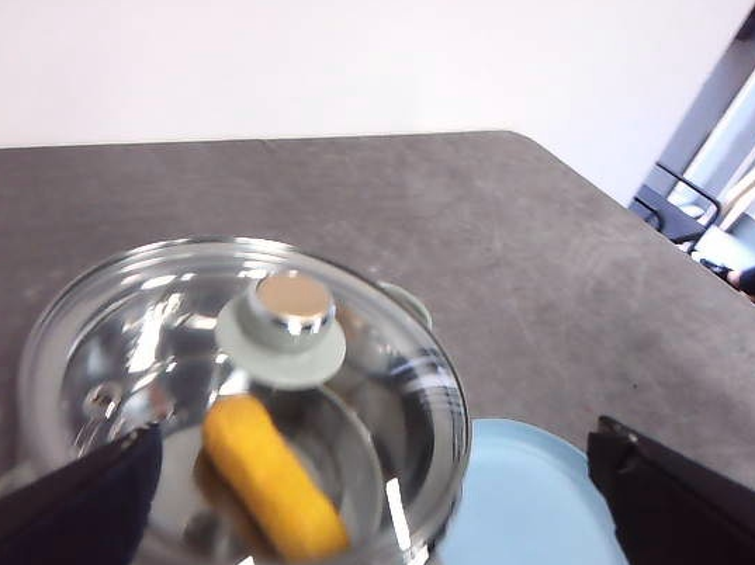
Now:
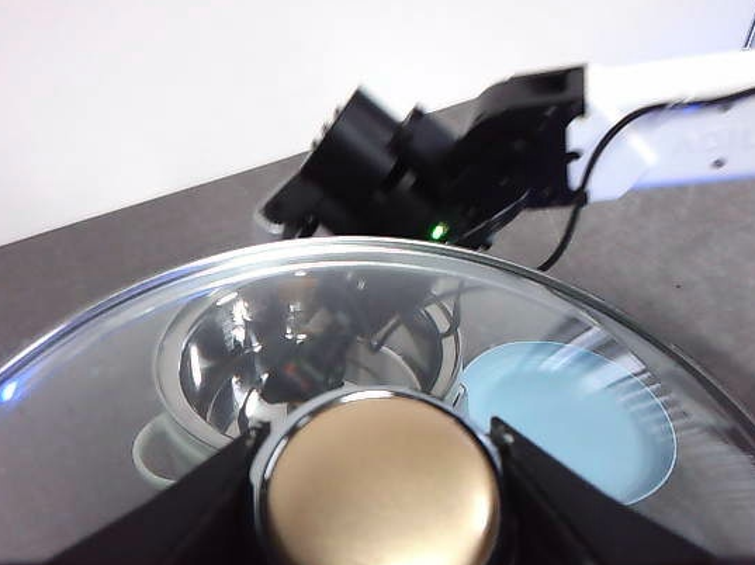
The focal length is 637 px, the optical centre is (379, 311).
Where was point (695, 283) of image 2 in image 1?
[650, 385]
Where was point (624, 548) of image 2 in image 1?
on the gripper
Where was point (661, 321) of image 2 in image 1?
[620, 422]
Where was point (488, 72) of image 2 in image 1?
[449, 112]
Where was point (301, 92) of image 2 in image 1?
[255, 72]
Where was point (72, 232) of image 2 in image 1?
out of view
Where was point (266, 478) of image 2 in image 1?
moved
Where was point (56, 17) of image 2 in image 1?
out of view
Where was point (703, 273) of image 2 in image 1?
[657, 375]
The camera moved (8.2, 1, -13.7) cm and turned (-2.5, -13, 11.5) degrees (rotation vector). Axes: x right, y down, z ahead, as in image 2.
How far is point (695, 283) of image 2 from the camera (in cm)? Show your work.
In image 1: (650, 385)
Lens distortion: small
Without the rotation = (650, 385) rotated by (2.5, 13, -11.5) degrees = (849, 287)
Disparity in x = 849 - 695 = 154 px
Pixels from centre = 849 - 379 = 470 px
Depth = (focal length × move right - pixels from centre × move ahead) / disparity = (637 × 8.2 - 470 × (-13.7)) / 154 = (5223.4 - (-6439)) / 154 = 11662.4 / 154 = 75.7 cm
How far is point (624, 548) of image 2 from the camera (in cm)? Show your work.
In image 1: it moves with the camera, so can't triangulate
Depth by eye ≈ 8.2 cm
